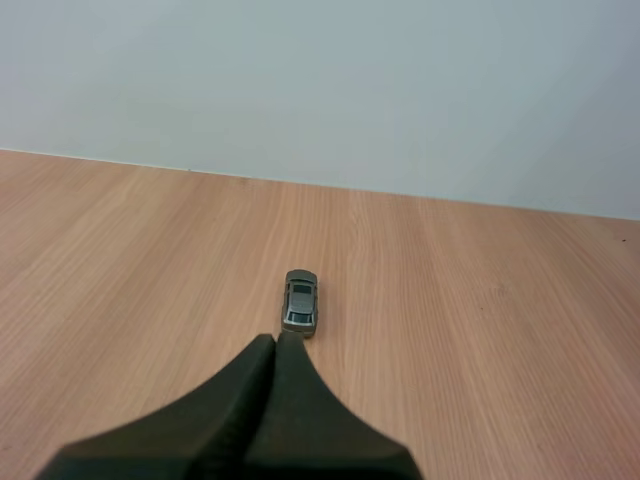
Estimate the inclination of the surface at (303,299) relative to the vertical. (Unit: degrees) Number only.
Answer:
87
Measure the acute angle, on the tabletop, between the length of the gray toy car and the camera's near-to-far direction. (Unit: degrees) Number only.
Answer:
4
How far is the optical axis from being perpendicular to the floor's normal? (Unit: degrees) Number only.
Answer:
35
